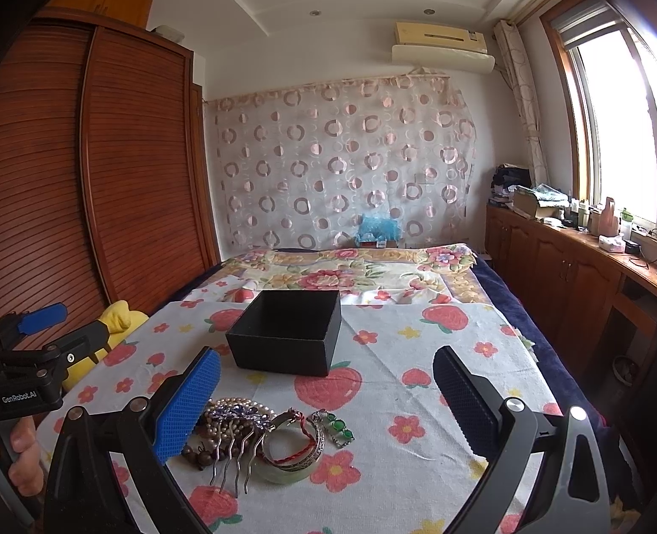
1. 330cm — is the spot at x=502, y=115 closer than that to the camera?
yep
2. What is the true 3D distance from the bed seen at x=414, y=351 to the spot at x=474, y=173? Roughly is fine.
212cm
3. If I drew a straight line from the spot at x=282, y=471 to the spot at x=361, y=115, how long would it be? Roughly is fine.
224cm
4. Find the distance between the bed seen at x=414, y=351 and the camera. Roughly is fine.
32cm
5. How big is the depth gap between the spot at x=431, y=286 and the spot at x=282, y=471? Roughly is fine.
92cm
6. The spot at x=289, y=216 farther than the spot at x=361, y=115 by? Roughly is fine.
38cm
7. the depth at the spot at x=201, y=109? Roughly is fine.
192cm
